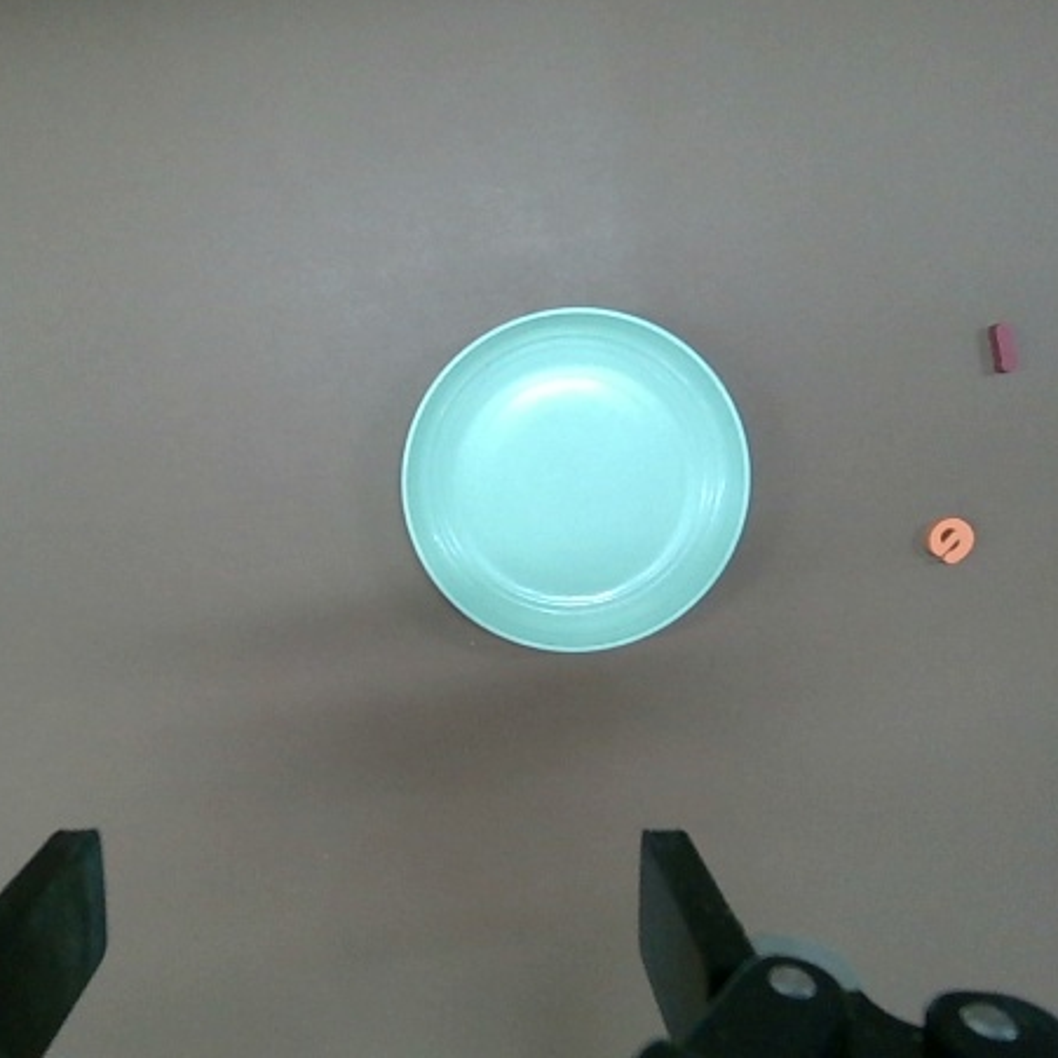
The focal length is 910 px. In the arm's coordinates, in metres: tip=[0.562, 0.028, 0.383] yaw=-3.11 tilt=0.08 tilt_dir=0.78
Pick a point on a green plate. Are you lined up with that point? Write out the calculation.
Green plate: at (578, 470)
Where the gripper would land: (452, 519)
Error right in the picture ≈ 0.074 m
Error up in the picture ≈ 0.027 m
Picture right, in the arm's axes = (cos(yaw), sin(yaw)) = (cos(-3.11), sin(-3.11)) = (-1.000, -0.032)
Picture up, in the arm's axes = (-sin(yaw), cos(yaw)) = (0.032, -1.000)
Move = error right · picture right + error up · picture up = 0.074 · (-1.000, -0.032) + 0.027 · (0.032, -1.000) = (-0.073, -0.029) m
Goal = tip + move = (0.562, 0.028) + (-0.073, -0.029) = (0.489, -0.001) m
Distance to move = √((-0.073)² + (-0.029)²) = 0.079 m
Lined up (within 0.02 m)? 0.079 ≥ 0.02, so no
